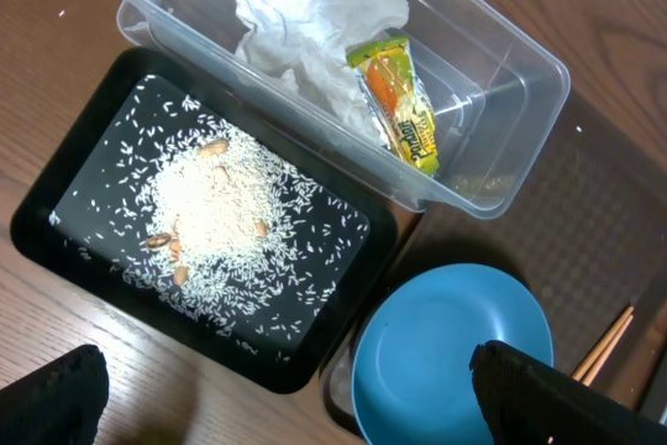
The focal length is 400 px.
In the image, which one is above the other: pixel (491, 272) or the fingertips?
pixel (491, 272)

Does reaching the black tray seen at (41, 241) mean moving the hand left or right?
left

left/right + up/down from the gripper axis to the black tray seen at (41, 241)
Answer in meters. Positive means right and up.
-0.207, -0.089

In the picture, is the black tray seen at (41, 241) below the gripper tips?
no

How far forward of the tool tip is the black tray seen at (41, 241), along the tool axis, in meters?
0.223

